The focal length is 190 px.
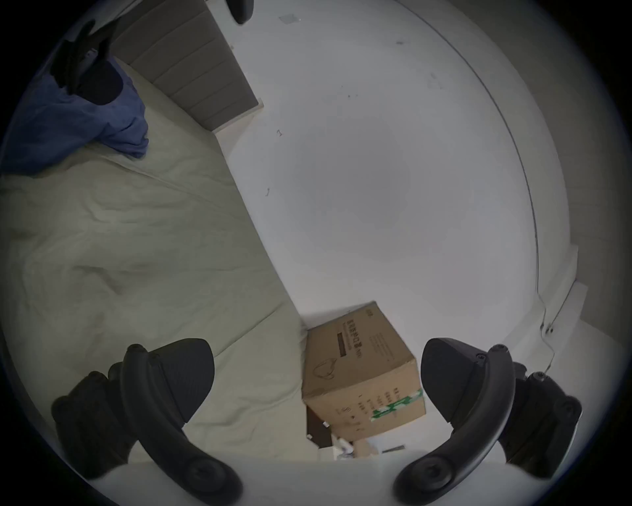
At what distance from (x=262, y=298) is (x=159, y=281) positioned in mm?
466

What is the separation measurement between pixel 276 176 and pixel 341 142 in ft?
1.48

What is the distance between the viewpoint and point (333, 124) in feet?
3.25

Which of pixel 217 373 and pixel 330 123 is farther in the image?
pixel 330 123

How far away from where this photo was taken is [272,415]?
0.39 meters

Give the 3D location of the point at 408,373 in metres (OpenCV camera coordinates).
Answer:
(0.381, 0.496, 0.607)

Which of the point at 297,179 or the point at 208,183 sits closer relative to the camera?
the point at 208,183

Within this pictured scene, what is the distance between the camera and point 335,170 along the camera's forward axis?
1049mm

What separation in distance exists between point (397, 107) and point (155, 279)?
1.51 m

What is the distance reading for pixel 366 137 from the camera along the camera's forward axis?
39.40 inches

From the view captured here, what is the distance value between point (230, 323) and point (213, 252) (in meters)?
0.21

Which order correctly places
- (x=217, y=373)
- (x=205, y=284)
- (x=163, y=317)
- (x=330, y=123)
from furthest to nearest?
(x=330, y=123), (x=205, y=284), (x=217, y=373), (x=163, y=317)

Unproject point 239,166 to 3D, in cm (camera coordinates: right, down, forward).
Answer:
(-48.6, -55.2, 104.6)

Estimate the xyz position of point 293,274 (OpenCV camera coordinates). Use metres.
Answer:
(-0.140, 0.134, 1.172)

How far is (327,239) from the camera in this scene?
112.8 cm

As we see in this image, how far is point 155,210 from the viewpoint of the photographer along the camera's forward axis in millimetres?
315

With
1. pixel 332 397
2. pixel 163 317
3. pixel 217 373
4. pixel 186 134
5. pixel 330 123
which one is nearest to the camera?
pixel 163 317

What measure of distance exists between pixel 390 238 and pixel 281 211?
69.1 cm

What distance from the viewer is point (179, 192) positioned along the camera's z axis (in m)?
0.42

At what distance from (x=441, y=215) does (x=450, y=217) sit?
0.08 meters

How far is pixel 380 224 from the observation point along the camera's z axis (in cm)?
110.2

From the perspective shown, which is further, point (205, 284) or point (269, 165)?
point (269, 165)

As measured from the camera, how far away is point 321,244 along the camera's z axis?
113.4 centimetres
